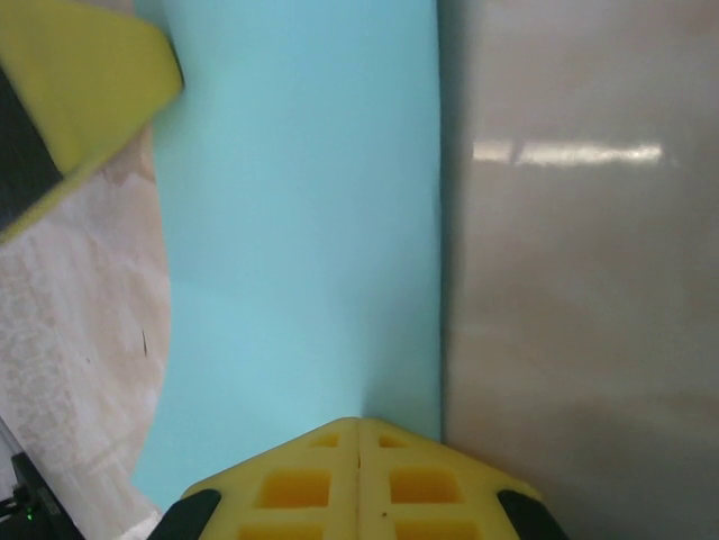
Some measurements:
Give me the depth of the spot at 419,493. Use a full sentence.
The z-distance from the camera to the spot at 419,493 is 7.2 cm.
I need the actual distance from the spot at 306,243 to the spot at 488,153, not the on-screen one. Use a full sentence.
A straight line from the spot at 306,243 to the spot at 488,153 would be 4.2 cm long.
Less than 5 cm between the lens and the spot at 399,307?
no
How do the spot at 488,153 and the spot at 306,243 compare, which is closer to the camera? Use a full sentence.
Checking the spot at 488,153 against the spot at 306,243, the one with less depth is the spot at 488,153.
